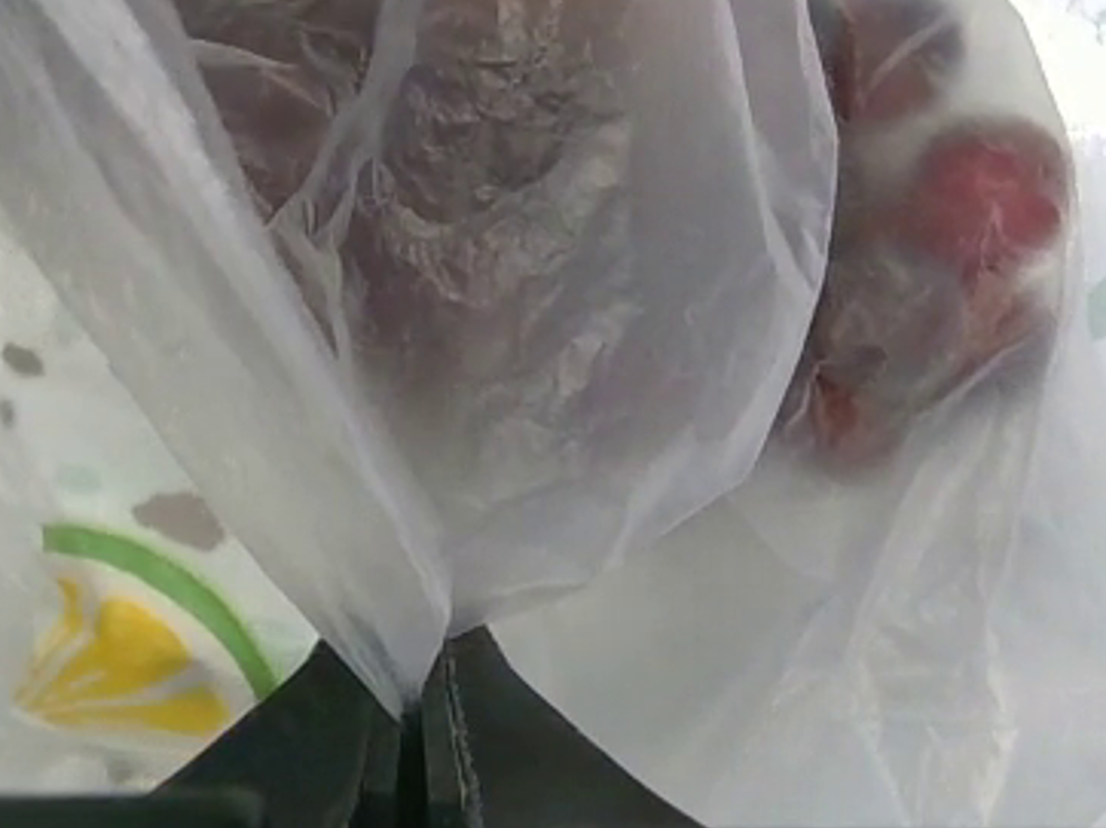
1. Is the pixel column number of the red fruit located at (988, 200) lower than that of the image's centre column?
No
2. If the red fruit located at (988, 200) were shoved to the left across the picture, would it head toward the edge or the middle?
The middle
